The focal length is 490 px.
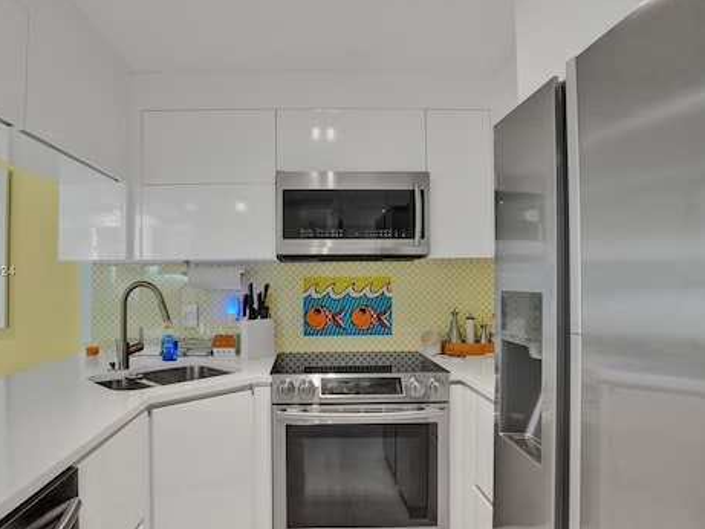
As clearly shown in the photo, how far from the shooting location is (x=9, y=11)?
130 cm

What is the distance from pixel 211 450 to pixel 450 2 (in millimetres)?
2035

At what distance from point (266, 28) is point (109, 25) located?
0.66 meters

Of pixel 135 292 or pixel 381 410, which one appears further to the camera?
pixel 135 292

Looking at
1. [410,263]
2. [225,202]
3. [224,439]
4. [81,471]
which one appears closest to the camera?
[81,471]

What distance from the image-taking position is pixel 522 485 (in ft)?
3.86

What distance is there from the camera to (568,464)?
1.00 meters

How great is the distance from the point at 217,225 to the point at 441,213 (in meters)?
1.15

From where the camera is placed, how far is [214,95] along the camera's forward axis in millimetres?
2468

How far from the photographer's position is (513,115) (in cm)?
123

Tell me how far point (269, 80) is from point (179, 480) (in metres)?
1.93

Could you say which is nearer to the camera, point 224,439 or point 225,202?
point 224,439

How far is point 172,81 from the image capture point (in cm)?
244

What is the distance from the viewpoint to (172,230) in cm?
241

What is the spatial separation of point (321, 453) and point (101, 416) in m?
1.08

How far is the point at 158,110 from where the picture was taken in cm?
243

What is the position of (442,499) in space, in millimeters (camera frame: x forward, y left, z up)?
(2227, -398, -1058)

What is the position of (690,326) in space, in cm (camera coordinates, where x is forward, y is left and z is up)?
(69, -44, -8)

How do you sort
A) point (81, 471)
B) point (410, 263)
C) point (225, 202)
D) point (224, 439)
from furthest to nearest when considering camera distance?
point (410, 263)
point (225, 202)
point (224, 439)
point (81, 471)

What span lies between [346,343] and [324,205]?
0.86 m

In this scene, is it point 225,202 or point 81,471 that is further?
point 225,202

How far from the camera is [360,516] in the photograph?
87.2 inches

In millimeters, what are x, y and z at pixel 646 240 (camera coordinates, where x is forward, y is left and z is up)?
(778, -437, 35)
